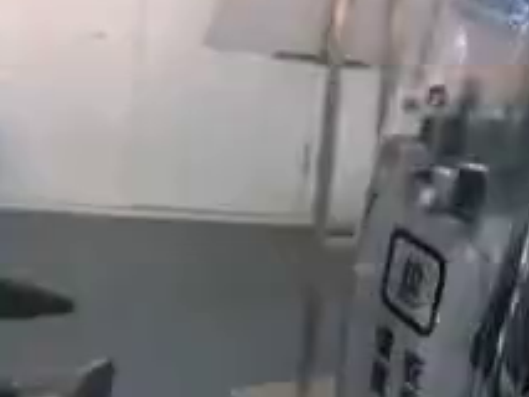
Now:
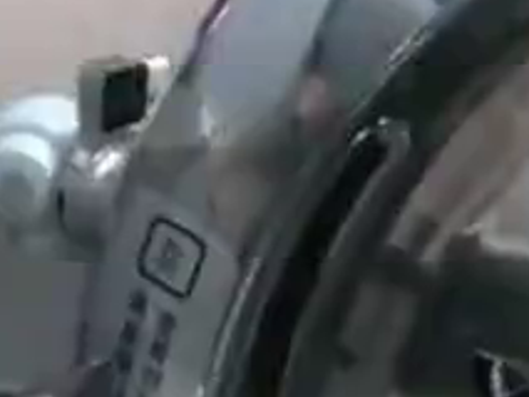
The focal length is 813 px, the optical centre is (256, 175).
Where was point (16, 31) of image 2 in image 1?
[33, 55]
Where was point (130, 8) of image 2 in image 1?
[148, 10]
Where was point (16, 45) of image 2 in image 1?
[36, 70]
